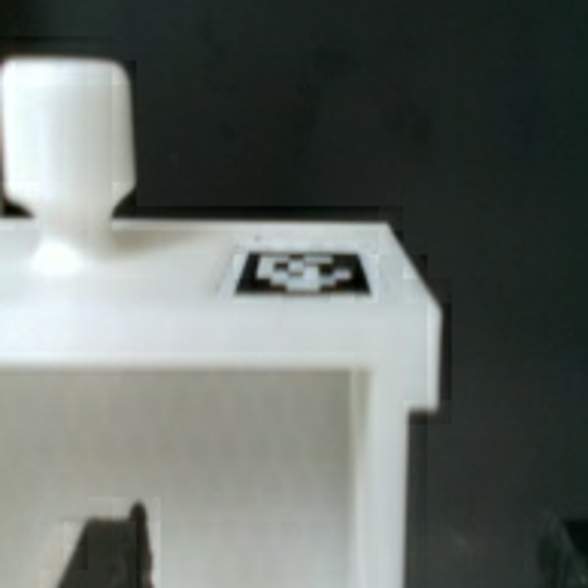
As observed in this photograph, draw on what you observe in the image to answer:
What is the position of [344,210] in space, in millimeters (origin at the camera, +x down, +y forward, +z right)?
(-15, 151, 16)

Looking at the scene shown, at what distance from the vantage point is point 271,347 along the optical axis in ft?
0.21

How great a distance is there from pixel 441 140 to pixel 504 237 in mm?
28

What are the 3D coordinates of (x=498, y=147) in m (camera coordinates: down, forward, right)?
(-0.026, 0.147, 0.063)

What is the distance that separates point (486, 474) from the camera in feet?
0.54

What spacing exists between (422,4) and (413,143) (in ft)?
0.07

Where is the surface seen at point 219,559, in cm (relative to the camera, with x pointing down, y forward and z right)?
(3.4, 11.1, -1.7)

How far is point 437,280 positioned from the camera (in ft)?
0.50

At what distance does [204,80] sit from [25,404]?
0.234ft

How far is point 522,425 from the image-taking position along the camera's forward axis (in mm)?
160

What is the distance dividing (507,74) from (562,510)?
88mm

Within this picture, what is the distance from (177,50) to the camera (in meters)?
0.14

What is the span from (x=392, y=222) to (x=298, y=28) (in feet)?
0.15

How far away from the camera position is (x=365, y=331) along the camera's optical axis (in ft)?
0.21

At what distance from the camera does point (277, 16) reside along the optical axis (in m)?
0.14

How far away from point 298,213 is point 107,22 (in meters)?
0.07

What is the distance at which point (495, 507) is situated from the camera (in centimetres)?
16.6

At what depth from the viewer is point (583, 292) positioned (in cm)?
15.3
